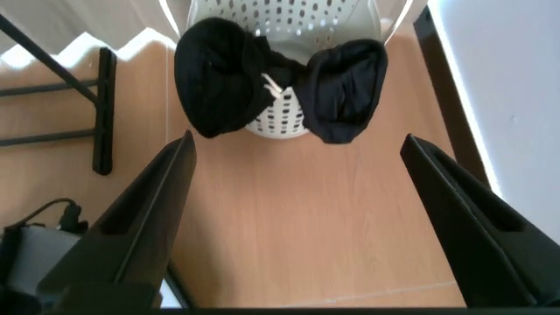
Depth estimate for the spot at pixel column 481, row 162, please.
72.8 centimetres
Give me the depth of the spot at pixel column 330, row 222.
75.1 centimetres
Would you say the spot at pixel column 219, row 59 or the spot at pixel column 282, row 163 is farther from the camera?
the spot at pixel column 282, row 163
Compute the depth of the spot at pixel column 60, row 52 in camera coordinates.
86.2 centimetres
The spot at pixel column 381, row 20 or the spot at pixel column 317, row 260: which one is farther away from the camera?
the spot at pixel column 317, row 260
